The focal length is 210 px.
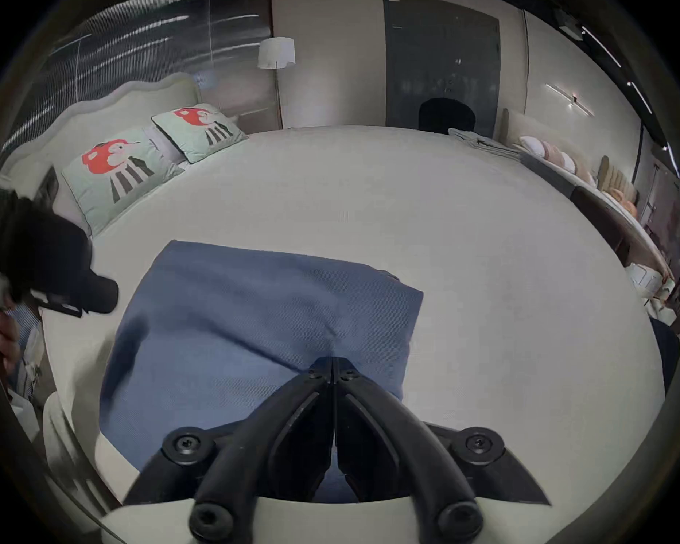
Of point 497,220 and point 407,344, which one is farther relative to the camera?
point 497,220

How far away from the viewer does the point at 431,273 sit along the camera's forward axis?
17.0 cm

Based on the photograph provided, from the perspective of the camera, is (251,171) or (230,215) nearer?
(230,215)

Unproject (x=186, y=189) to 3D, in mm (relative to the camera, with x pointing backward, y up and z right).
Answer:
(-401, 206, -386)

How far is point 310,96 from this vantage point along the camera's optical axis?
1965 millimetres

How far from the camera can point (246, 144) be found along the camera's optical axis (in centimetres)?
77.9

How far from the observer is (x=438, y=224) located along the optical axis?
0.224m

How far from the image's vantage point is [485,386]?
99 millimetres

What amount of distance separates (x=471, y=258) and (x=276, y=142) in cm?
80.7

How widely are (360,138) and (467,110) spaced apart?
1.408 m

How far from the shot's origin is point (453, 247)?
194 millimetres

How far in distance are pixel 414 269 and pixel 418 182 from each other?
21.9 centimetres

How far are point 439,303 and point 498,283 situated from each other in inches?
2.94

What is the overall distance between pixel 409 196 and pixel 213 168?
0.579m

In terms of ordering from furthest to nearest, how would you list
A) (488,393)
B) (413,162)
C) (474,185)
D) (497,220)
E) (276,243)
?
(413,162) → (474,185) → (497,220) → (276,243) → (488,393)

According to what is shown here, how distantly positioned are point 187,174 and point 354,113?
2342 millimetres

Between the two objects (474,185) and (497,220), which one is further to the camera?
(474,185)

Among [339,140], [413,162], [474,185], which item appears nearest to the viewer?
[474,185]

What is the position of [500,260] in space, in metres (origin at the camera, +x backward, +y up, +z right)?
(-0.179, 0.012, 0.171)

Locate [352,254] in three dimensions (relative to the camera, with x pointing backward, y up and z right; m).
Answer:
(-0.191, 0.016, 0.012)

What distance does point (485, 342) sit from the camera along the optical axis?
4.75 inches

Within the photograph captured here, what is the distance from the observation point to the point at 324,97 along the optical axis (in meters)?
1.966

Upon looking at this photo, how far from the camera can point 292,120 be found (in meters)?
2.214
